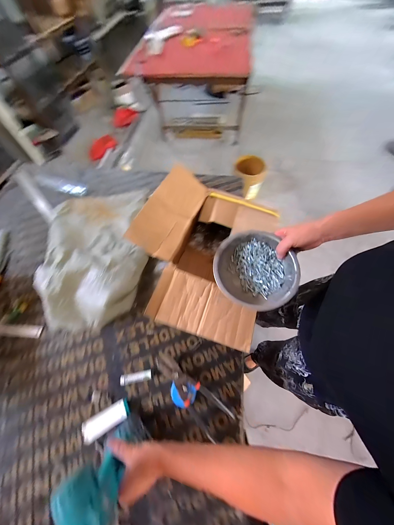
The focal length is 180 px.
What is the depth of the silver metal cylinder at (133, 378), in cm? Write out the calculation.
Endpoints: (119, 381), (151, 374)
Actual size ~ 9.6 cm
Apparent size = sqrt((151 - 119)**2 + (381 - 374)**2) = 33 px
Depth = focal length * actual size / apparent size = 180 * 9.6 / 33 = 52.4 cm
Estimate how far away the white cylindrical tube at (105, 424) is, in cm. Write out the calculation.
Endpoints: (82, 437), (128, 404)
Actual size ~ 14.9 cm
Apparent size = sqrt((128 - 82)**2 + (437 - 404)**2) = 57 px
Depth = focal length * actual size / apparent size = 180 * 14.9 / 57 = 47.1 cm
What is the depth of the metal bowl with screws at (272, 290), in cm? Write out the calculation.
Endpoints: (212, 271), (300, 271)
Actual size ~ 20.6 cm
Apparent size = 300 - 212 = 88 px
Depth = focal length * actual size / apparent size = 180 * 20.6 / 88 = 42.1 cm
